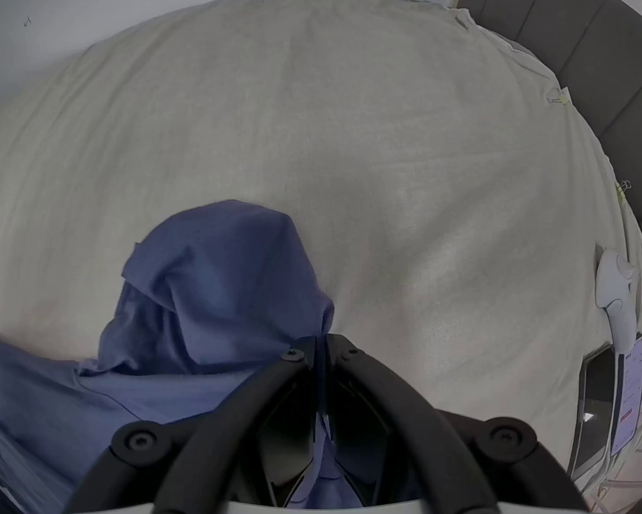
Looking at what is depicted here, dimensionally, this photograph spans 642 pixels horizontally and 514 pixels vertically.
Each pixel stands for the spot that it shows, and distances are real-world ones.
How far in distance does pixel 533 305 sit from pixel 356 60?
12.84 inches

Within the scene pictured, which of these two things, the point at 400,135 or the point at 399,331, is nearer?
the point at 399,331

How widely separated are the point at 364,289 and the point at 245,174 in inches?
4.90

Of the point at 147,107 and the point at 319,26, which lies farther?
the point at 319,26

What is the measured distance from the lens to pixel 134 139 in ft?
0.646

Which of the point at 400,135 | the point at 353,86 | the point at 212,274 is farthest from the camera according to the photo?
the point at 353,86

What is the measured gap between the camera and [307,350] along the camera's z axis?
0.098m

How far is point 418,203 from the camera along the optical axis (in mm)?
180

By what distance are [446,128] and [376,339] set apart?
8.12 inches

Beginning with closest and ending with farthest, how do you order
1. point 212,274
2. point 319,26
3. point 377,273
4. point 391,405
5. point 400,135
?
point 391,405 < point 212,274 < point 377,273 < point 400,135 < point 319,26

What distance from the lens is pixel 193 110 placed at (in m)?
0.210

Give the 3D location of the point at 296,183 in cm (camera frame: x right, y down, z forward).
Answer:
(-1.9, -5.5, 18.3)

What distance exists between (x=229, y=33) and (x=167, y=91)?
17.6 cm

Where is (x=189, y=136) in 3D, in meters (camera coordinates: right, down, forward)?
(-0.126, -0.110, 0.198)

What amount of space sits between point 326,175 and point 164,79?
27.6cm

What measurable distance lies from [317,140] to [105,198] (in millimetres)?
207

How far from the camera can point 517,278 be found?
0.164m

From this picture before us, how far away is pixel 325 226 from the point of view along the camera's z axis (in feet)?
0.568

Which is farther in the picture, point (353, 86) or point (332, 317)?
point (353, 86)

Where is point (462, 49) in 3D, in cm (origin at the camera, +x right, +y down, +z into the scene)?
(24.4, -34.8, 28.2)

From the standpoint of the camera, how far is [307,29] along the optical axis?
28.1cm

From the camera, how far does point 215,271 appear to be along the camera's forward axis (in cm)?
13.7

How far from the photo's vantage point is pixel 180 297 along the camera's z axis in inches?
5.30
